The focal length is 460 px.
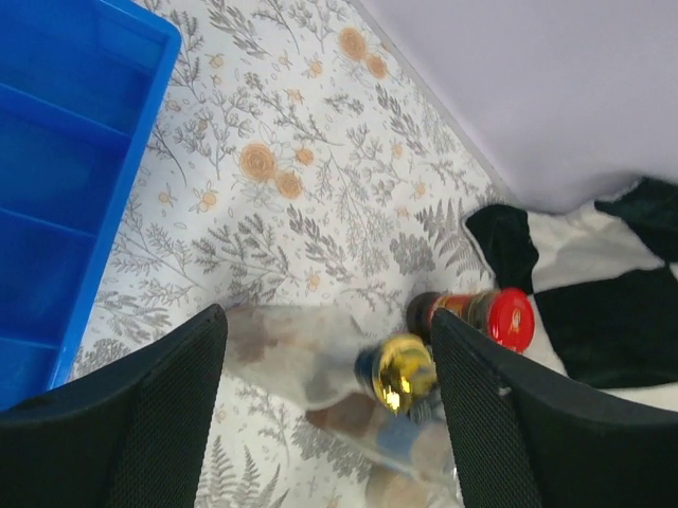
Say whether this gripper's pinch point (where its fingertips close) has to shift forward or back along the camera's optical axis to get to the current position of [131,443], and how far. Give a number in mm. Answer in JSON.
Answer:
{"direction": "back", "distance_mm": 71}

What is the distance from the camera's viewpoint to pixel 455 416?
12.0 centimetres

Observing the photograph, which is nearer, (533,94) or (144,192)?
(144,192)

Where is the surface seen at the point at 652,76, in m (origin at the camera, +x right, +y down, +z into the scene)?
(0.325, -0.184, 0.471)

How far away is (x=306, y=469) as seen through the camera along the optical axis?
18.41 inches

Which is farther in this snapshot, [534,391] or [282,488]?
[282,488]

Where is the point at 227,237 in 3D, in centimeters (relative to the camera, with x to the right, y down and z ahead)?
(-11.0, -1.6, 44.6)

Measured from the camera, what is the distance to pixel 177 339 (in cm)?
11.2

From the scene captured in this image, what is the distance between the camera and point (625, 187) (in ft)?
1.94

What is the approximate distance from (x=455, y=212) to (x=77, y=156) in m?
0.44

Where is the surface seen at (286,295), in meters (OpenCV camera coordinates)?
(-0.055, 0.044, 0.473)

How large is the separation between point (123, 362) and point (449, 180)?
0.57 metres

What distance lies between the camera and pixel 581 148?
0.58 metres

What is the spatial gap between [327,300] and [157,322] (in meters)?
0.18

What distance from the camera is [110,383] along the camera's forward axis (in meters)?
0.08

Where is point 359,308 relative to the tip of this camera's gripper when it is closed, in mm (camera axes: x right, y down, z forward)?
(26, 42, 370)

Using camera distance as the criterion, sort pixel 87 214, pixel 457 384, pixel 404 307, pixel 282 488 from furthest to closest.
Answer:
pixel 404 307 > pixel 282 488 > pixel 87 214 > pixel 457 384

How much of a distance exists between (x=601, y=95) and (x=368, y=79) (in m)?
0.27

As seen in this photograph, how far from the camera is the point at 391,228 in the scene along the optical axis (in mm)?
554

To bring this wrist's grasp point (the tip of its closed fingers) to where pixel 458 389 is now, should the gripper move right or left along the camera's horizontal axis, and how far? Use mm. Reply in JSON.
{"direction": "right", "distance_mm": 34}

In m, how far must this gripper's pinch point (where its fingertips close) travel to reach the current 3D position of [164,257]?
0.31

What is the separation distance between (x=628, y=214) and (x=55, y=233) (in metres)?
0.64

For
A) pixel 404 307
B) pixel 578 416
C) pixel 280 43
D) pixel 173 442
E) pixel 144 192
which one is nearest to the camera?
pixel 578 416

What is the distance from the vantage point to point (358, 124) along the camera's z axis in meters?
0.54

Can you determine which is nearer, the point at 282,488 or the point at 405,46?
the point at 282,488

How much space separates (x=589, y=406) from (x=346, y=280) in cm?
44.2

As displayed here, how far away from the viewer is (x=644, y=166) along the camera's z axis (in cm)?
55.4
